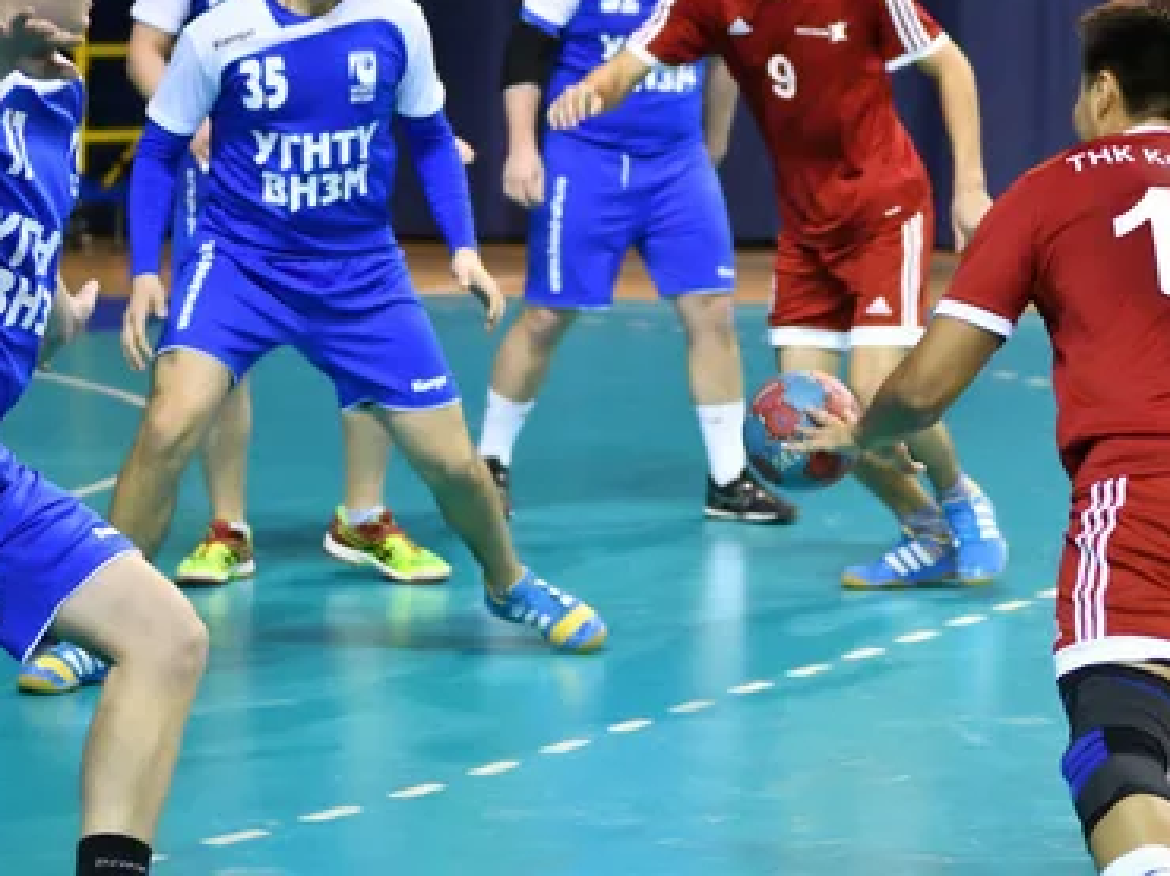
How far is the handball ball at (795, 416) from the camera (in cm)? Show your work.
Opposite edges: (799, 372), (799, 490)
Physical size ≈ 20.2 cm
Apparent size = 490 - 372 = 118 px
Focal length ≈ 6550 px
Distance from the camera = focal length · physical size / apparent size = 6550 · 20.2 / 118 = 1121.3 cm
